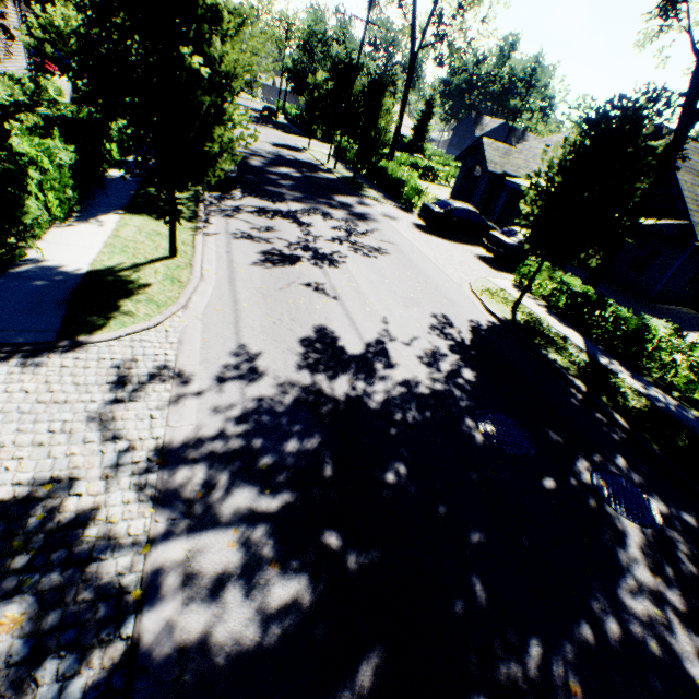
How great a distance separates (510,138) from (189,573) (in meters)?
96.4

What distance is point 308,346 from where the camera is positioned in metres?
7.16

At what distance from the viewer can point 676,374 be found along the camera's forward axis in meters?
10.4

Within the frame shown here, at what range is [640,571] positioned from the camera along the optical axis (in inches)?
192

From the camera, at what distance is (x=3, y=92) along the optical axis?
11617 mm

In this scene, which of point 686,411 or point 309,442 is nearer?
point 309,442

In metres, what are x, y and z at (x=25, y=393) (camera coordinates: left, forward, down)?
(4.20, 4.53, 0.57)

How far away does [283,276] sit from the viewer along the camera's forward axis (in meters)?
9.59

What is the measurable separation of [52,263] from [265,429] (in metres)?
5.87

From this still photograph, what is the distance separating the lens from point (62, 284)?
655 centimetres

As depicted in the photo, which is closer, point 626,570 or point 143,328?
point 626,570

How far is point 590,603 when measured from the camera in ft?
14.1

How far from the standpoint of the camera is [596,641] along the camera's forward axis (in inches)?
156

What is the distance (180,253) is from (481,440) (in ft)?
26.9

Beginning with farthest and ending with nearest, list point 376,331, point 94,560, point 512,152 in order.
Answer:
1. point 512,152
2. point 376,331
3. point 94,560

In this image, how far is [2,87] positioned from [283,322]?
524 inches

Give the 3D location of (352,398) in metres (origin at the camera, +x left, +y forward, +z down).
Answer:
(-0.05, 6.22, 0.87)

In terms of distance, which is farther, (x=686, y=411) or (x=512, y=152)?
(x=512, y=152)

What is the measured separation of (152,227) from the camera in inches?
381

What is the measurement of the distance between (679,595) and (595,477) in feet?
6.02

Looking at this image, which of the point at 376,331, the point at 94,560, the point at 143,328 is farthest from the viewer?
the point at 376,331

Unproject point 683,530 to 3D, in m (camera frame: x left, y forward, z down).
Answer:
(-5.50, 5.76, 2.98)

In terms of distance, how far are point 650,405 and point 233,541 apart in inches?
404
